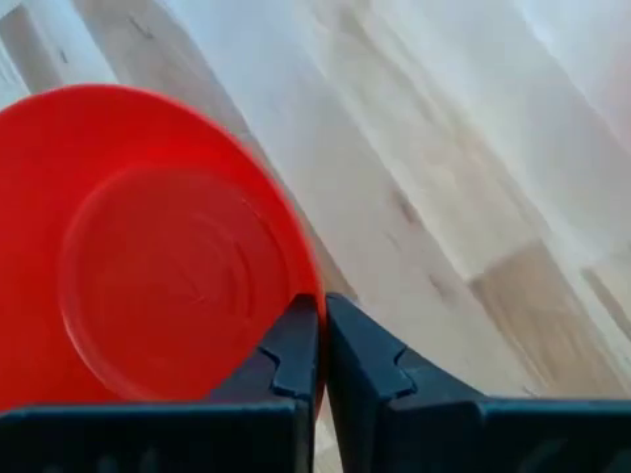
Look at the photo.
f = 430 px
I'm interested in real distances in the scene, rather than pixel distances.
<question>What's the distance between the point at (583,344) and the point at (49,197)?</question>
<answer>21.5 centimetres.</answer>
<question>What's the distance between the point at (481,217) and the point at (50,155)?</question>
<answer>17.2 centimetres.</answer>
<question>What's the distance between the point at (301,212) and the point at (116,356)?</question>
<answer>10.2 centimetres.</answer>
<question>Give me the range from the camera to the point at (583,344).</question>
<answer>19.1 centimetres.</answer>
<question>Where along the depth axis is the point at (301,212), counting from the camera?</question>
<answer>20.3 centimetres.</answer>
